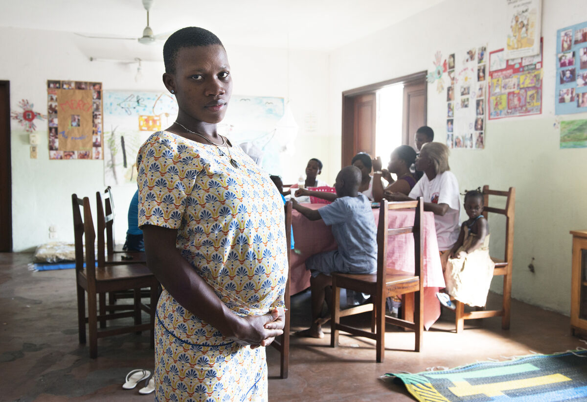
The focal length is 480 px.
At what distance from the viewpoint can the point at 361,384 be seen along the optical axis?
7.74ft

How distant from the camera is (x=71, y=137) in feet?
19.8

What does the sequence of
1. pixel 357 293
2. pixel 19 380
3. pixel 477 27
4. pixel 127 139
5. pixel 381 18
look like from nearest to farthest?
pixel 19 380 → pixel 357 293 → pixel 477 27 → pixel 381 18 → pixel 127 139

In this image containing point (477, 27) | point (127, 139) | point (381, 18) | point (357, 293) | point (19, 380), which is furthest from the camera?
point (127, 139)

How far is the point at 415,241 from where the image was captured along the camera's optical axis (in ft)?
9.03

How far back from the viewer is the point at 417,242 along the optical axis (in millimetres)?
2742

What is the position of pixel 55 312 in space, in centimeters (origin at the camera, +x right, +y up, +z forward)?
(-176, -82, 351)

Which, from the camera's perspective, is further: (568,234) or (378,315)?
(568,234)

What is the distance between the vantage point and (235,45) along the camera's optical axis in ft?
21.7

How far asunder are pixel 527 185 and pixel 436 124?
1.26 metres

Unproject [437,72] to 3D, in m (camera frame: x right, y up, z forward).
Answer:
(1.42, 1.27, 4.70)

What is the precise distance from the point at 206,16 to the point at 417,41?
233 centimetres

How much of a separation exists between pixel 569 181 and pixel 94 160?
17.4 ft

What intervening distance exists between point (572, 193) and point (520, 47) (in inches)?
47.9

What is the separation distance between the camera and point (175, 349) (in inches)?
36.5

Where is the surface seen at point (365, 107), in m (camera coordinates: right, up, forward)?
(0.97, 1.25, 6.37)

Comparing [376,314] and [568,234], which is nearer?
[376,314]

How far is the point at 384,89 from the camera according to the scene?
5883 millimetres

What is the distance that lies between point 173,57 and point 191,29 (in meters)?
0.07

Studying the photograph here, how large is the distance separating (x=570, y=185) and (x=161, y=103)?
4856 millimetres

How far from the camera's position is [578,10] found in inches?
130

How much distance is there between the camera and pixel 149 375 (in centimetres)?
243

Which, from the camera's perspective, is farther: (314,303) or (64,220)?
(64,220)
